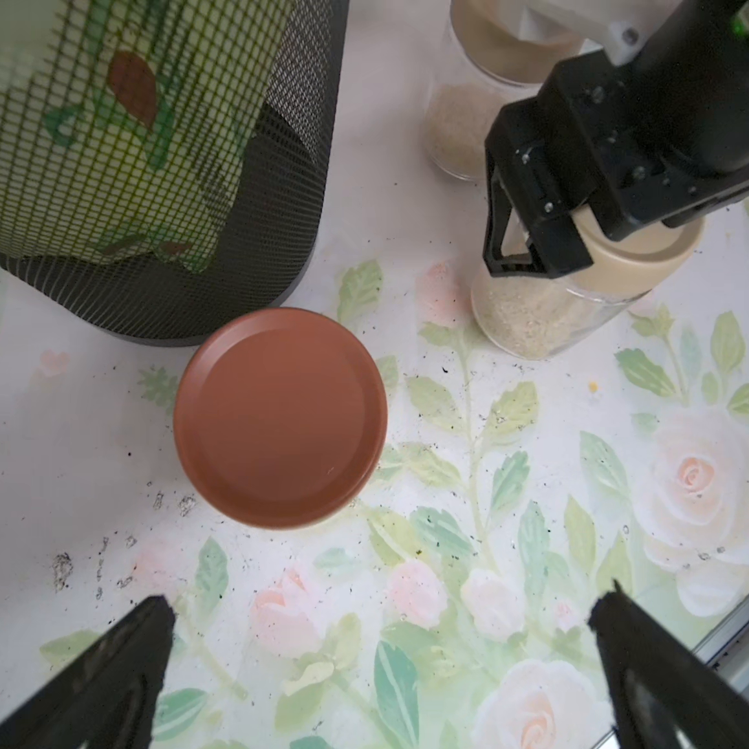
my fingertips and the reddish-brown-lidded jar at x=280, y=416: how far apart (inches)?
3.5 inches.
